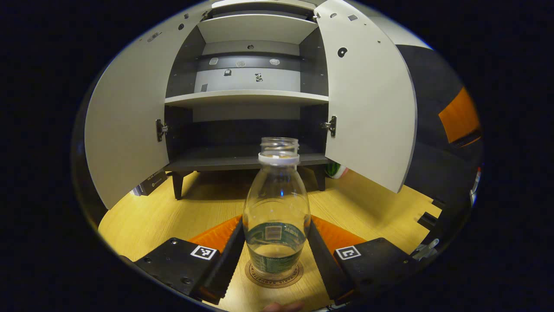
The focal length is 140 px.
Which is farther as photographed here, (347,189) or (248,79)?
(248,79)

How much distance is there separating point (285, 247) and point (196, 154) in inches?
15.86

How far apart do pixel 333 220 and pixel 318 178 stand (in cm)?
17.2

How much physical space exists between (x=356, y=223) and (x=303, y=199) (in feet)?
0.907

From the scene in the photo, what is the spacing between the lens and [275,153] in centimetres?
10.5

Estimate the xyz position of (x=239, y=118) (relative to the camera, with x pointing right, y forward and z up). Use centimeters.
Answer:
(-15.4, 53.7, 18.8)

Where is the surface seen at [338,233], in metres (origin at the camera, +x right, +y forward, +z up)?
(0.053, 0.094, -0.074)

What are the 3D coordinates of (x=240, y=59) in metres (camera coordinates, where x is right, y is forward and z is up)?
(-0.165, 0.466, 0.518)

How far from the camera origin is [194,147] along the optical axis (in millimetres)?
481

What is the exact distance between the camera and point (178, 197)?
32.3cm

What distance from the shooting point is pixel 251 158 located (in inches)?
14.73

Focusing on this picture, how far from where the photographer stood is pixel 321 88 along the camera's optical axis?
396 millimetres

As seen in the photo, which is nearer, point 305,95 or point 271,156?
point 271,156

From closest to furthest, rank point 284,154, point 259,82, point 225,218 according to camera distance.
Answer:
1. point 284,154
2. point 225,218
3. point 259,82

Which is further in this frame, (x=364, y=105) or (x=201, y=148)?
(x=201, y=148)

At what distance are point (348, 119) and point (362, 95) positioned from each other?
77 millimetres

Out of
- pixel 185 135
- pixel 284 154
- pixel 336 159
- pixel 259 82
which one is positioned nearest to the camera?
pixel 284 154

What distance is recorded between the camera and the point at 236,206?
0.336 meters

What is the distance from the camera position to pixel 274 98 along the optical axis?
1.168 feet

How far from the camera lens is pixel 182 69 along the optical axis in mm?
297

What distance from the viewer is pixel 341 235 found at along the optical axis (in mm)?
91

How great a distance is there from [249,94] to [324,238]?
0.328 m

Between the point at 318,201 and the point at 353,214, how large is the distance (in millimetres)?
112
